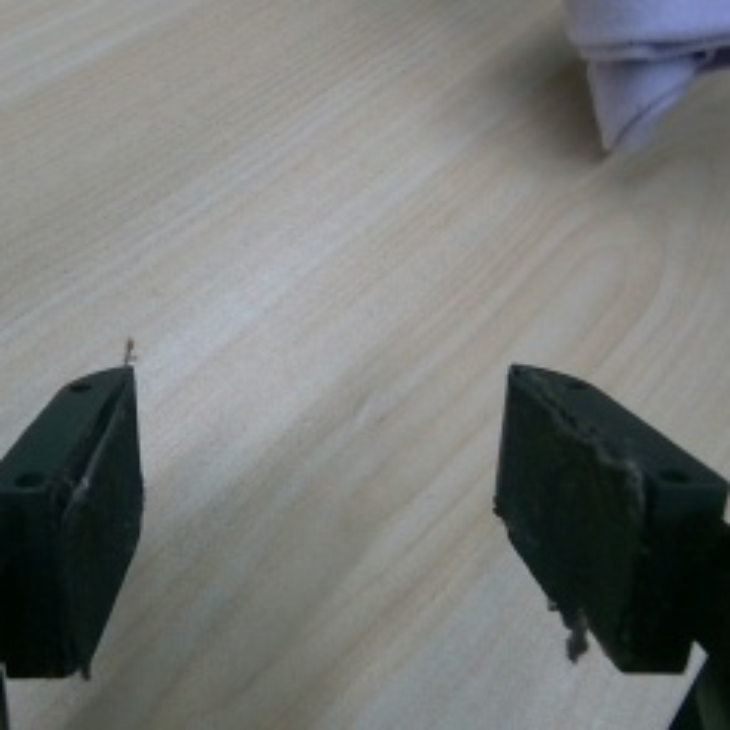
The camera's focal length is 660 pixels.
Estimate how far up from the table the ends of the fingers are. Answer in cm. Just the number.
2.0
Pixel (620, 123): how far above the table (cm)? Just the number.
1.7
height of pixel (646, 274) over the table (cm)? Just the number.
0.0
